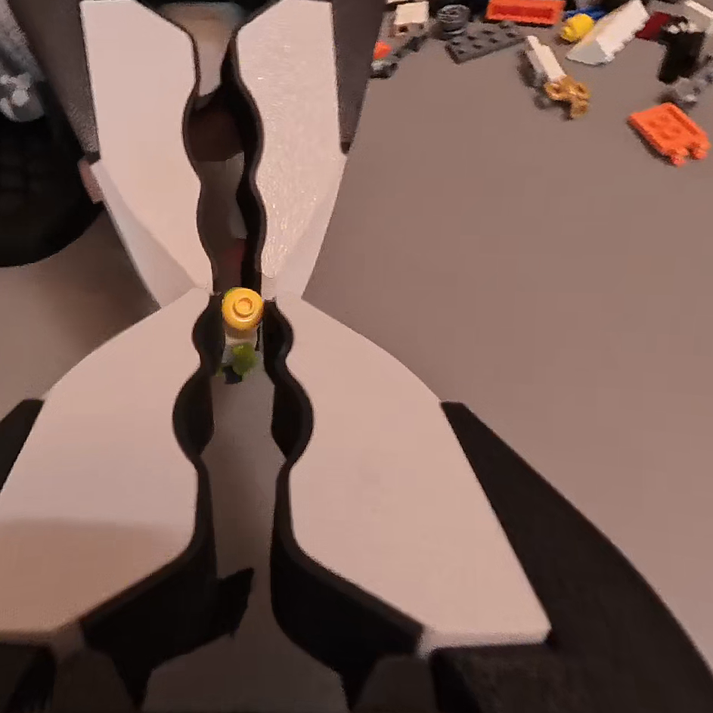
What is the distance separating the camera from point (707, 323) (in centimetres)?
22.3

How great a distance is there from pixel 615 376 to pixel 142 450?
17.4cm

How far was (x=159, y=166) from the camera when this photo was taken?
14.1cm

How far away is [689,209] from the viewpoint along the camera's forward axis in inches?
9.74

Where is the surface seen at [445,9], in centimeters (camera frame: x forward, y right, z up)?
(31.2, 4.0, 17.3)

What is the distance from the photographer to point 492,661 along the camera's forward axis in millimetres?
65

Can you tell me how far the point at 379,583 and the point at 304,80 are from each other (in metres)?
0.13

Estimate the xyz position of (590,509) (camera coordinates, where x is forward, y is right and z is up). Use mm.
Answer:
(195, 65, -44)

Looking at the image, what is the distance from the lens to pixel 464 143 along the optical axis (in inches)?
10.90

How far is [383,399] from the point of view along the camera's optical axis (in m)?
0.10

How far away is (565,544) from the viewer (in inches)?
3.13

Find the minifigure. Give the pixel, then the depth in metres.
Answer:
(241, 311), 0.135 metres

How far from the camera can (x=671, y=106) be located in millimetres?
269

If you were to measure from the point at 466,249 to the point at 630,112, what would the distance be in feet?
0.31
